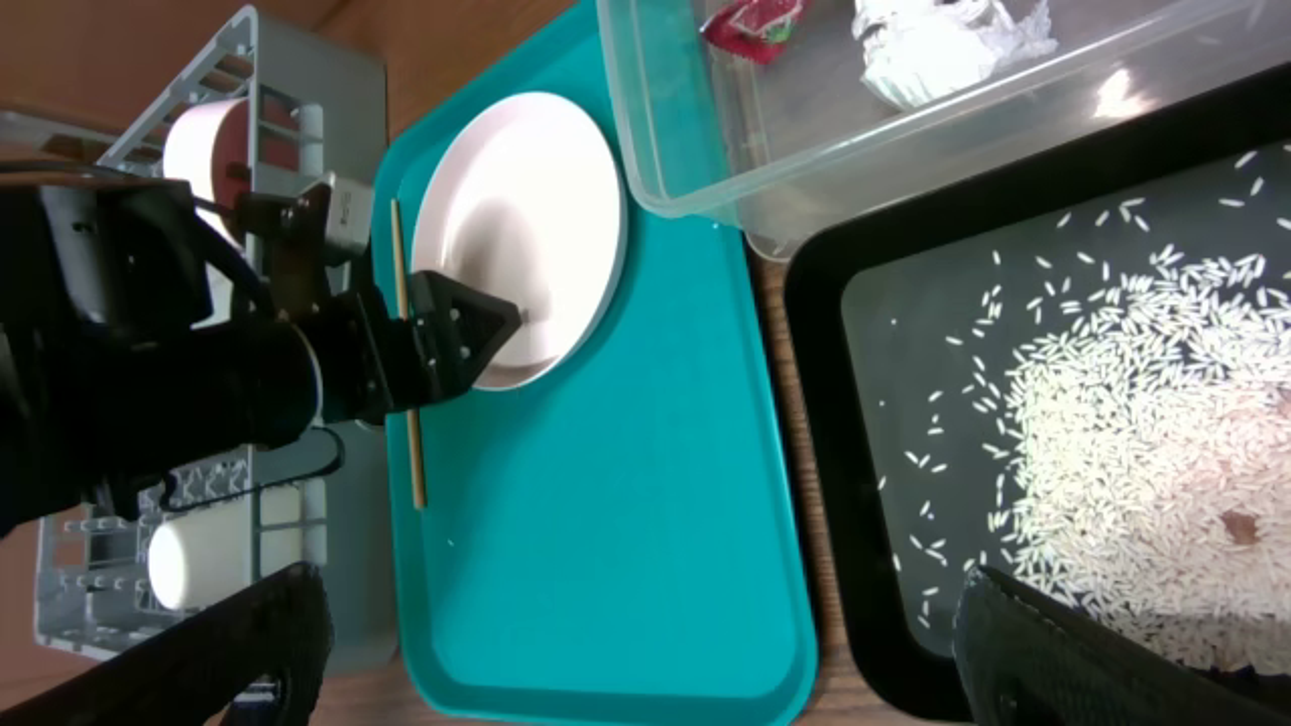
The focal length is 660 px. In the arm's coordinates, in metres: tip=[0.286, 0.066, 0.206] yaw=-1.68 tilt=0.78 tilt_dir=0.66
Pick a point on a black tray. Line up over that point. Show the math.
Black tray: at (1235, 119)
Where the gripper would land: (935, 490)
Error right in the picture ≈ 0.096 m
Error up in the picture ≈ 0.121 m
Picture right, in the arm's axes = (cos(yaw), sin(yaw)) = (cos(-1.68), sin(-1.68)) = (-0.109, -0.994)
Picture up, in the arm's axes = (-sin(yaw), cos(yaw)) = (0.994, -0.109)
Move = error right × picture right + error up × picture up = 0.096 × (-0.109, -0.994) + 0.121 × (0.994, -0.109) = (0.110, -0.109) m
New position = tip + move = (0.286, 0.066) + (0.110, -0.109) = (0.396, -0.043) m
Distance to move = √(0.110² + (-0.109)²) = 0.155 m
Lined up to begin with (within 0.02 m)? 0.155 ≥ 0.02, so no
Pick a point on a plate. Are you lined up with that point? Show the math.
Plate: at (521, 228)
Where the gripper would land: (935, 490)
Error right in the picture ≈ -0.243 m
Error up in the picture ≈ 0.152 m
Picture right, in the arm's axes = (cos(yaw), sin(yaw)) = (cos(-1.68), sin(-1.68)) = (-0.109, -0.994)
Picture up, in the arm's axes = (-sin(yaw), cos(yaw)) = (0.994, -0.109)
Move = error right × picture right + error up × picture up = -0.243 × (-0.109, -0.994) + 0.152 × (0.994, -0.109) = (0.178, 0.225) m
New position = tip + move = (0.286, 0.066) + (0.178, 0.225) = (0.464, 0.291) m
Distance to move = √(0.178² + 0.225²) = 0.287 m
Lined up (within 0.02 m)? 0.287 ≥ 0.02, so no
